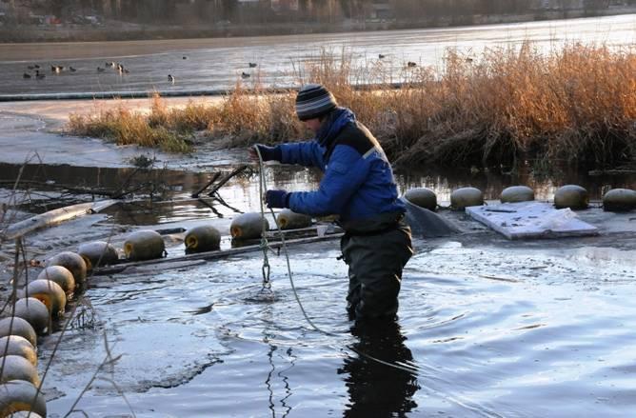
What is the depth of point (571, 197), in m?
11.078
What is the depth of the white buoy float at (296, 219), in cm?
1073.4
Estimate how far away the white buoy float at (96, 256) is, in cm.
928.9
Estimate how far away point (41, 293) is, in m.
7.590
